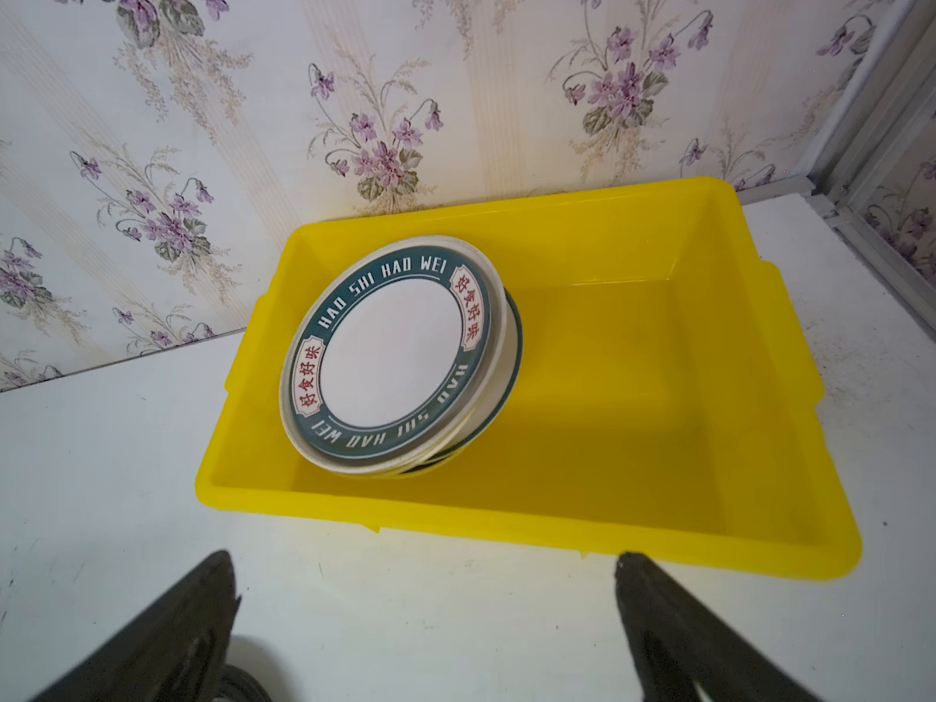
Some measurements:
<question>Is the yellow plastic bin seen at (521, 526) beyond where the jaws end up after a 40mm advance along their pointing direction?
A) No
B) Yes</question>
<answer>B</answer>
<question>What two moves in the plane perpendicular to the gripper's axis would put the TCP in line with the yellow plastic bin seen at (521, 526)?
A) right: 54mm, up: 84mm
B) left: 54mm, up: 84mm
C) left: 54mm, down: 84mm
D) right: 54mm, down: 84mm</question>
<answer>D</answer>
